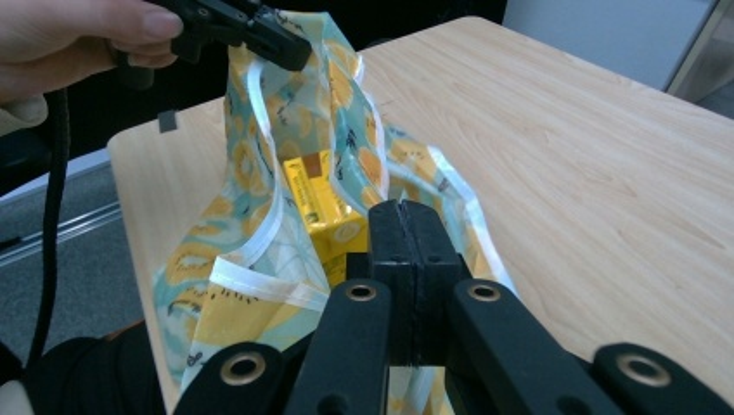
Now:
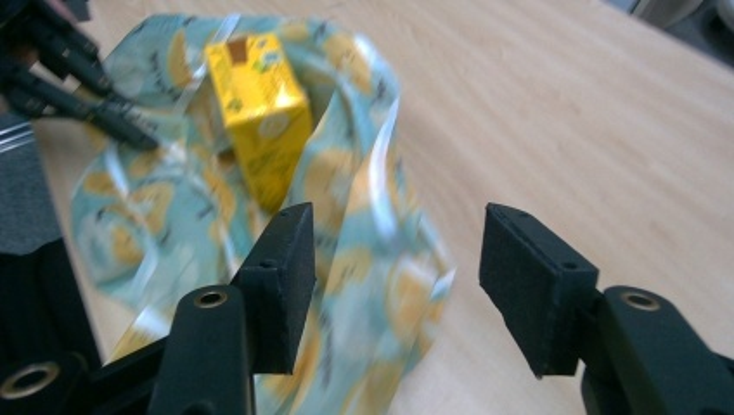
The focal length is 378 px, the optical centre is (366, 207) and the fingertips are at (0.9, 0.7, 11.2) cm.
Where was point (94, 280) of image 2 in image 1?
[169, 368]
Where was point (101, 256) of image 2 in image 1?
[176, 345]
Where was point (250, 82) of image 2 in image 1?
[325, 191]
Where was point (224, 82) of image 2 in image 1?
[302, 192]
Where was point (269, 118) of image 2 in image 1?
[343, 225]
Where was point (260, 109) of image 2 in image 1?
[337, 217]
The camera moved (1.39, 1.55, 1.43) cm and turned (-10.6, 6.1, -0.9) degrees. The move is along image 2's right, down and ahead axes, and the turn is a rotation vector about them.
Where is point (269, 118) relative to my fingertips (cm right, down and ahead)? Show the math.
In image 1: (343, 225)
Lens distortion: small
Without the rotation = (343, 225) rotated by (10.6, -6.1, 0.9) degrees = (302, 154)
Disparity in y = 154 - 118 = 36 px
Pixels from centre = 154 - 207 = -53 px
Depth = (focal length · move down - pixels from centre · move ahead) / disparity = (378 · 1.55 - (-53) · 1.43) / 36 = (585.9 - (-75.79)) / 36 = 661.69 / 36 = 18.4 cm
Right of the camera = (x - centre x) · depth / focal length = (269 - 366) · 18.4 / 378 = -4.7 cm
Down from the camera = (y - centre y) · depth / focal length = (118 - 207) · 18.4 / 378 = -4.3 cm
From the fingertips = (right, down, depth) - fingertips = (-4.7, -4.3, 18.4) - (0.9, 0.7, 11.2) = (-5.6, -5.0, 7.2) cm
Is that point where the fingertips would close? no
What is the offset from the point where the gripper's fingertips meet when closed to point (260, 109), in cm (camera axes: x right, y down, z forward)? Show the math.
In image 1: (337, 217)
Lens distortion: small
Without the rotation = (337, 217) rotated by (10.6, -6.1, 0.9) degrees = (296, 145)
Disparity in x = 296 - 260 = 36 px
Pixels from centre = 296 - 366 = -70 px
Depth = (focal length · move right - pixels from centre · move ahead) / disparity = (378 · 1.39 - (-70) · 1.43) / 36 = (525.42 - (-100.1)) / 36 = 625.52 / 36 = 17.4 cm
Right of the camera = (x - centre x) · depth / focal length = (260 - 366) · 17.4 / 378 = -4.9 cm
Down from the camera = (y - centre y) · depth / focal length = (109 - 207) · 17.4 / 378 = -4.5 cm
From the fingertips = (right, down, depth) - fingertips = (-4.9, -4.5, 17.4) - (0.9, 0.7, 11.2) = (-5.8, -5.2, 6.2) cm
Is that point where the fingertips would close? no
